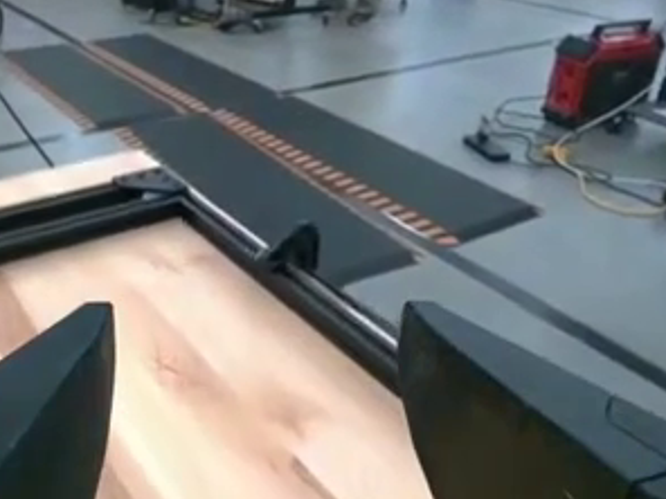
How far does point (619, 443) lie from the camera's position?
71 millimetres

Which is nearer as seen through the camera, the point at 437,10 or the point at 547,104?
the point at 547,104

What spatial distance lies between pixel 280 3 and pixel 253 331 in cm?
457.2

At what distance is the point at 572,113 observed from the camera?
11.313 ft

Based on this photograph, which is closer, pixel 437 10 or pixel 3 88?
pixel 3 88

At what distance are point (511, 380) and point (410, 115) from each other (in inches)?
137.66

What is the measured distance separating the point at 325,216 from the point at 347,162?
0.49m

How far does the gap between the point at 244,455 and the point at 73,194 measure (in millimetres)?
370

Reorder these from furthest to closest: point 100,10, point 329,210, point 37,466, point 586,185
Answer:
point 100,10 > point 586,185 > point 329,210 > point 37,466

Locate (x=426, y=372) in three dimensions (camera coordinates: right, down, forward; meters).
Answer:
(0.011, 0.016, 0.100)

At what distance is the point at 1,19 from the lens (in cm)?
429.0

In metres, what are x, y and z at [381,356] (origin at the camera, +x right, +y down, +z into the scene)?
(0.032, 0.077, 0.549)

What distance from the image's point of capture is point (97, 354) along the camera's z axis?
8.9 cm

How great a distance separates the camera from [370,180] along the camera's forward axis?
2.87 metres

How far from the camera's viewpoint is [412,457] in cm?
48.8

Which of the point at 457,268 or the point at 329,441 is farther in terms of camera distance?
the point at 457,268

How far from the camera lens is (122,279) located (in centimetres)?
62.0

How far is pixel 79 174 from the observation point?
2.487ft

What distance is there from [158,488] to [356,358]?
0.613ft

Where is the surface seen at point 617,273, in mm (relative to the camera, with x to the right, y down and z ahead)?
(860, 69, 2471)

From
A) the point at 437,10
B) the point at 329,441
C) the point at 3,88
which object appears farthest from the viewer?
the point at 437,10

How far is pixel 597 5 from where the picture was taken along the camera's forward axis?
5272mm

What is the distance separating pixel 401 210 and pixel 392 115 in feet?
3.12
